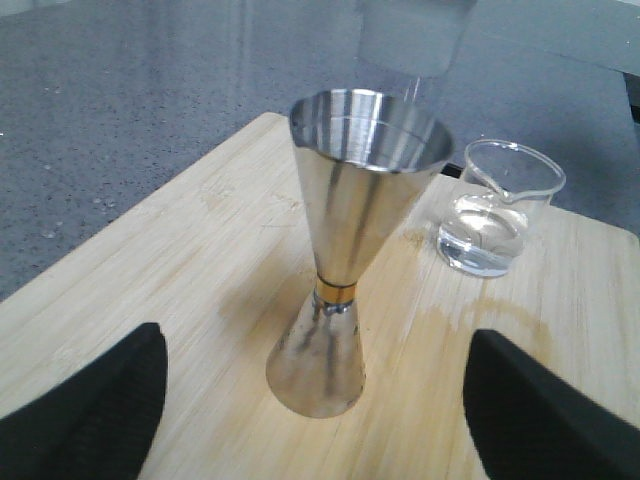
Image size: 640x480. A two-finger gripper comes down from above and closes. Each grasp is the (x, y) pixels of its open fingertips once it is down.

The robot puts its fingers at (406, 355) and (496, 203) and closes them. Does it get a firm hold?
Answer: No

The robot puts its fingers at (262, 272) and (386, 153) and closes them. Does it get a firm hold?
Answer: Yes

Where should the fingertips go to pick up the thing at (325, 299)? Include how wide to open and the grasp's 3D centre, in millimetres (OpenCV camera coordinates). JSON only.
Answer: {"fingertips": [[244, 184], [462, 237]], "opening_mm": 69, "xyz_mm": [10, -3, 152]}

